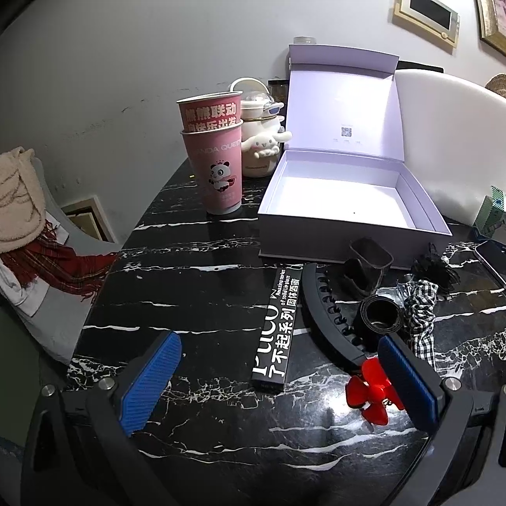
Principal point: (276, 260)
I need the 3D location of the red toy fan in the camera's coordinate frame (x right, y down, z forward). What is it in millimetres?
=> (69, 91, 144)
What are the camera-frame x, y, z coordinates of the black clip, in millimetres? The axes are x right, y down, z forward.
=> (83, 2, 210)
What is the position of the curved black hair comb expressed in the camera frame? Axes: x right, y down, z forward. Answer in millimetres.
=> (43, 49, 200)
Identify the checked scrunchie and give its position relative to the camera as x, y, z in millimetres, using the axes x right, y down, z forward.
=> (117, 42, 165)
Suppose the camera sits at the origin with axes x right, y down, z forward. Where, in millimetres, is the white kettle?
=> (-28, -230, 363)
